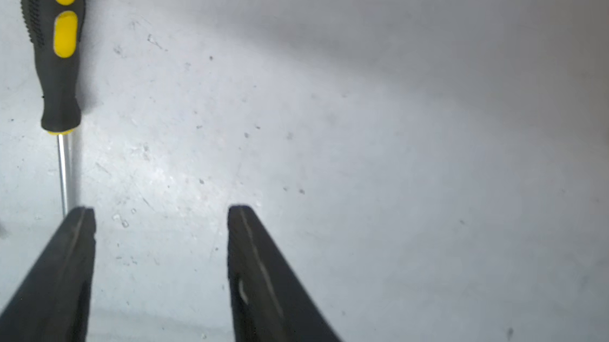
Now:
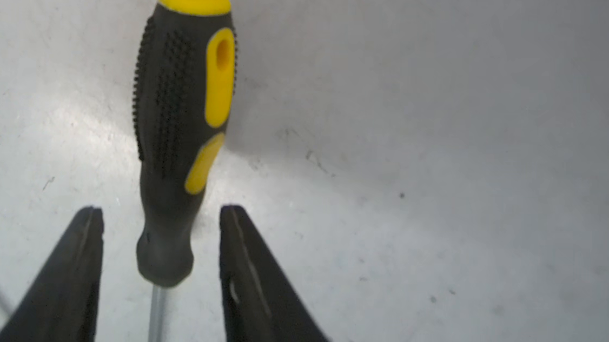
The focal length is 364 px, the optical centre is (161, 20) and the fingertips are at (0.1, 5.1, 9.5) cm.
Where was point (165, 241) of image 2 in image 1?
[53, 98]
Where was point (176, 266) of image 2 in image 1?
[62, 114]
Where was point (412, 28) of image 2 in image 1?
out of view
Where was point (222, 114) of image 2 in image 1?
out of view
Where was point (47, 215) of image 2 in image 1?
out of view
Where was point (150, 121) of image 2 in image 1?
[27, 8]
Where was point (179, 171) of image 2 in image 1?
[46, 37]
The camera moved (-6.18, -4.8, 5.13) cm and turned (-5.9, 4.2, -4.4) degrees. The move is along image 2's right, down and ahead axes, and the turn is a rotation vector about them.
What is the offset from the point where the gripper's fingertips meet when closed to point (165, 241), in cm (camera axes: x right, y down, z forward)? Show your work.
Match in image 1: (53, 98)
Lens distortion: small
With the camera's turn undone = (53, 98) rotated by (5.9, -4.2, 4.4) degrees = (21, 51)
Parallax in y = 51 − 241 = -190 px
Pixels from centre = 51 − 20 = 31 px
Depth = (focal length × move down − pixels from centre × move ahead) ÷ parallax = (364 × (-4.8) − 31 × 5.13) ÷ (-190) = (-1747.2 − 159.03) ÷ (-190) = -1906.23 ÷ (-190) = 10.0 cm
Right of the camera ≈ 0.1 cm
Down from the camera ≈ 5.6 cm
From the fingertips = (right, down, depth) − fingertips = (0.1, 5.6, 10.0) − (0.1, 5.1, 9.5) = (0.0, 0.5, 0.5) cm
Between the fingers? yes
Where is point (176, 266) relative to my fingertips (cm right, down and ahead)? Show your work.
Match in image 1: (62, 114)
Lens distortion: small
With the camera's turn undone = (62, 114) rotated by (5.9, -4.2, 4.4) degrees = (29, 68)
Parallax in y = 68 − 266 = -198 px
Pixels from centre = 68 − 20 = 48 px
Depth = (focal length × move down − pixels from centre × move ahead) ÷ parallax = (364 × (-4.8) − 48 × 5.13) ÷ (-198) = (-1747.2 − 246.24) ÷ (-198) = -1993.44 ÷ (-198) = 10.1 cm
Right of the camera ≈ 0.4 cm
Down from the camera ≈ 6.4 cm
From the fingertips = (right, down, depth) − fingertips = (0.4, 6.4, 10.1) − (0.1, 5.1, 9.5) = (0.3, 1.3, 0.6) cm
Between the fingers? maybe
